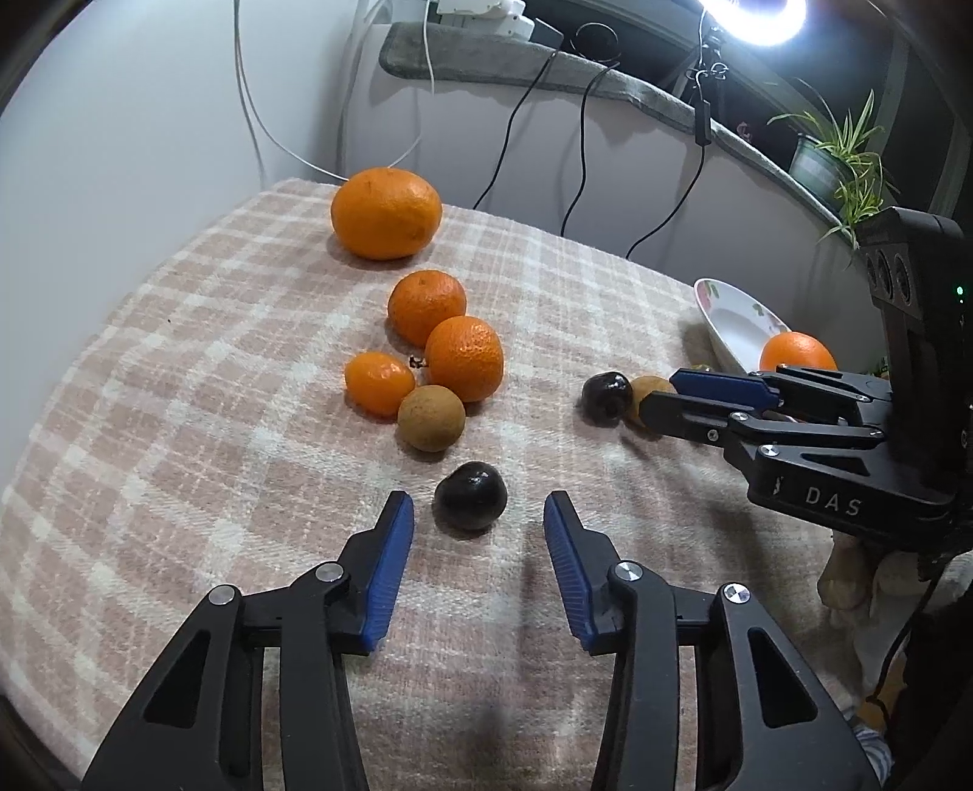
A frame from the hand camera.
Width of the small dark fruit located at (469, 494) please. I need it in mm. Format: JSON
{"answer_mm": 22}
Camera-wise, the big orange located at (386, 213) or the small dark fruit located at (469, 494), which is closer? Format: JSON
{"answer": "small dark fruit"}
